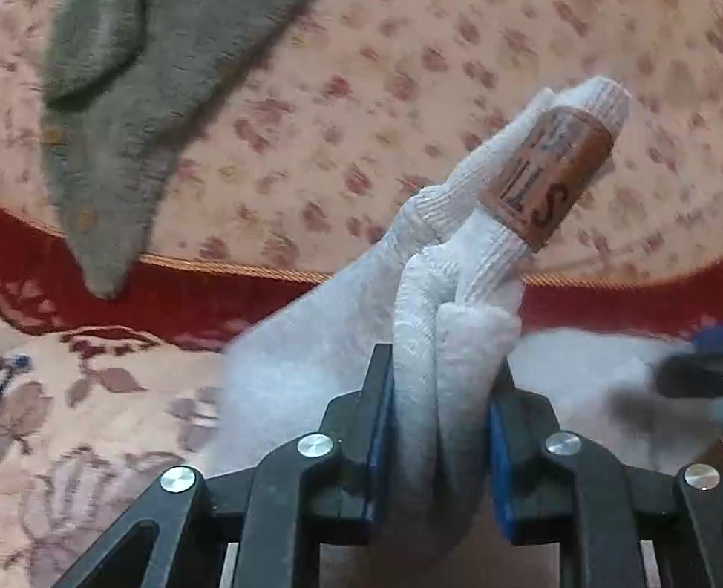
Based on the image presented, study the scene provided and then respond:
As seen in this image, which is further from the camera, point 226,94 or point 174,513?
point 226,94

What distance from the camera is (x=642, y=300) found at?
47.5 centimetres

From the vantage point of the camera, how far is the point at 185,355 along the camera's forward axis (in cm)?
40.0

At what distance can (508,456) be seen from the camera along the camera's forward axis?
8.1cm

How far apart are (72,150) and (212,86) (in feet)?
0.646

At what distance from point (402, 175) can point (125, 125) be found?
0.313 meters

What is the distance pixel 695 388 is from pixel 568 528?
12.4 cm

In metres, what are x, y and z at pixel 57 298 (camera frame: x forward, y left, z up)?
(0.446, 0.357, -0.017)

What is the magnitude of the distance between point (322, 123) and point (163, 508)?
45.8 centimetres

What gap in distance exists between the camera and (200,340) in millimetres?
432

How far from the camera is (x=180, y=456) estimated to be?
28.8cm

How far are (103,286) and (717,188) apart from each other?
0.782m

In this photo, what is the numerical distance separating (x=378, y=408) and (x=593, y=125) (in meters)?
0.086

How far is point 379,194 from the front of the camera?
1.549ft

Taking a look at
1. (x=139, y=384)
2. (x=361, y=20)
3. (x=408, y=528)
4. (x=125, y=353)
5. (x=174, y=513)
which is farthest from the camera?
(x=361, y=20)

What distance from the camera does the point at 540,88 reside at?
1.535 ft

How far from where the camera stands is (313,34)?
45.3 cm

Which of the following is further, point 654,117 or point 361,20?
point 654,117

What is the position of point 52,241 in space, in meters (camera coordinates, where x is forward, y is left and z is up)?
(0.456, 0.378, 0.047)

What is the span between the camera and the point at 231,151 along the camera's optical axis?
47.3 cm

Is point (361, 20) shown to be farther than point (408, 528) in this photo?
Yes

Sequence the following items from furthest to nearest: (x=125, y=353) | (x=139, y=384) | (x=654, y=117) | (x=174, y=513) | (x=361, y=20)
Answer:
(x=654, y=117) → (x=361, y=20) → (x=125, y=353) → (x=139, y=384) → (x=174, y=513)

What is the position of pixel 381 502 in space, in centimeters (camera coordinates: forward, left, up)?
(8.3, -0.2, -4.1)
